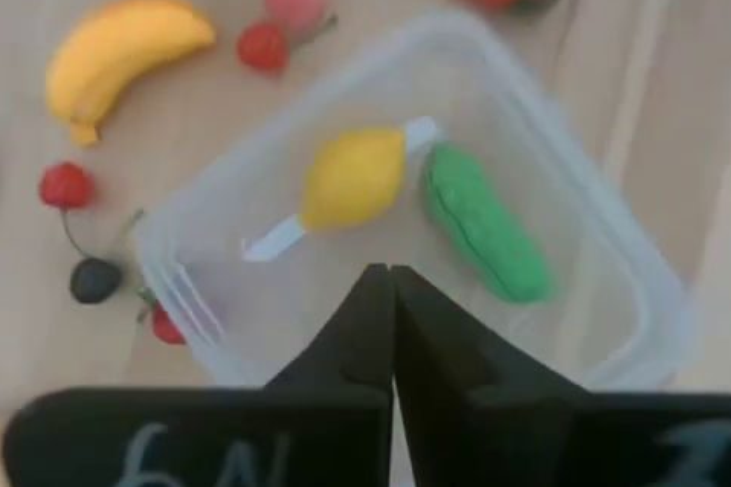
<question>Would turning the camera right reduce the error in centring the green pod?</question>
<answer>yes</answer>
<question>Tap the lemon on its right side, camera view. Does the lemon end up closer or farther, relative to the green pod?</question>
<answer>farther</answer>
<question>If the tub at (644,304) were shoved to the right across the picture, would it head toward the edge or the middle?</question>
<answer>the edge</answer>
<question>Would the tub at (644,304) be on the right or left hand side of a person facing the camera head-on?</question>
<answer>left</answer>
